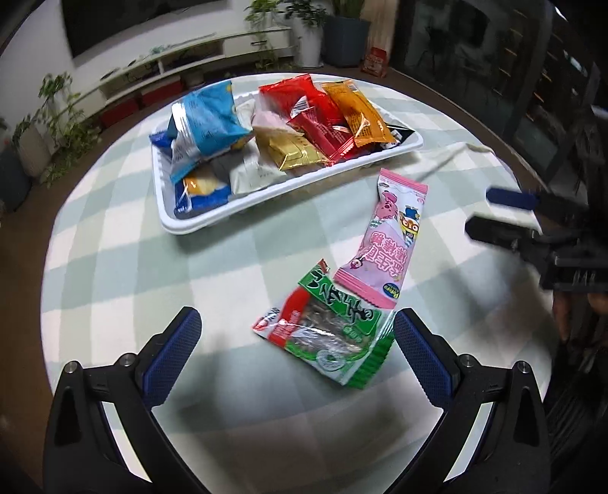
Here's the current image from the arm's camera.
Prompt: I need to know which of the spot at pixel x=391, y=85 and the spot at pixel x=254, y=154 is farther from the camera.
A) the spot at pixel x=254, y=154 B) the spot at pixel x=391, y=85
Response: B) the spot at pixel x=391, y=85

Prompt: If I'm looking through this camera, how far away is the spot at pixel x=471, y=200?
A) 862 millimeters B) 422 millimeters C) 207 millimeters
Response: C) 207 millimeters

Prompt: In this image, which is closer: the spot at pixel x=166, y=200 or the spot at pixel x=425, y=205?
A) the spot at pixel x=425, y=205 B) the spot at pixel x=166, y=200
Response: B) the spot at pixel x=166, y=200

Prompt: what is distance of the spot at pixel x=491, y=262 to the camera
A) 113 millimeters B) 167 millimeters
Response: B) 167 millimeters

Prompt: Could you estimate how far the spot at pixel x=224, y=423 is from the camera?
A) 21 millimeters B) 62 millimeters C) 107 millimeters D) 36 millimeters
Response: C) 107 millimeters

Prompt: Let me check the distance from the spot at pixel x=224, y=423 to the spot at pixel x=254, y=154.
A) 97 millimeters B) 25 millimeters C) 49 millimeters D) 189 millimeters
Response: D) 189 millimeters

